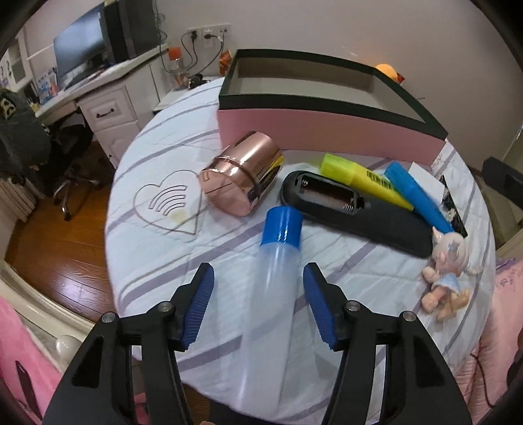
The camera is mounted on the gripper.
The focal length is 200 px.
Pulling a string tight with the blue highlighter at [415, 196] as the anchor and the blue cap at [281, 228] as the far end, which way does it stretch in the image, left or right?
Answer: Left
If the robot exchanged the positions of the black remote at [360, 216] and the blue cap at [281, 228], would the black remote at [360, 216] appear on the left or right of the blue cap at [281, 228]?
Answer: Left
Which direction, as seen by the camera, would carry the blue highlighter at [415, 196] away from the rose-gold cylinder at [242, 173] rather than toward it: right or left?
Answer: Right
Seen from the camera, is the motion left or right when the hand shifts sideways from where the yellow highlighter at [363, 180] is to where the rose-gold cylinder at [242, 173] is?
Answer: Left
